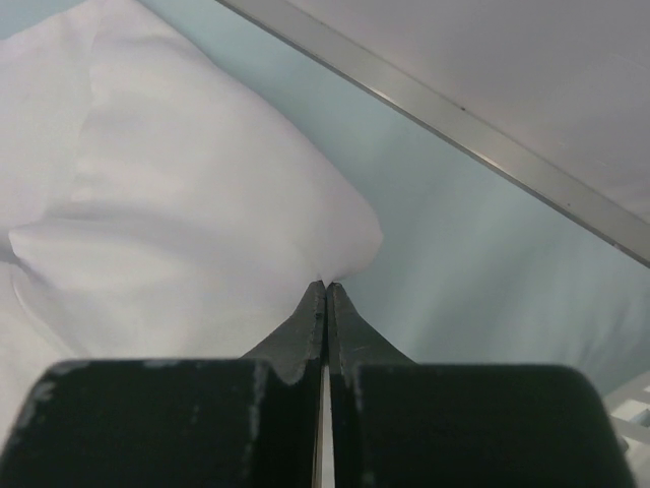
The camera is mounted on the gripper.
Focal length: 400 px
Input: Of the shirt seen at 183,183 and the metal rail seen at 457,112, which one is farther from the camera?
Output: The metal rail, I'd say.
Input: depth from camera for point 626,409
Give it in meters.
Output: 0.203 m, roughly.
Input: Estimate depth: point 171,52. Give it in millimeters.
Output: 209 mm, roughly.
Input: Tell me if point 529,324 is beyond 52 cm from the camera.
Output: no
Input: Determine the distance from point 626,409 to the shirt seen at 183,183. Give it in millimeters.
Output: About 253 mm apart.
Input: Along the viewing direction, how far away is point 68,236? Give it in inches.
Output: The camera is 7.3 in from point 68,236.
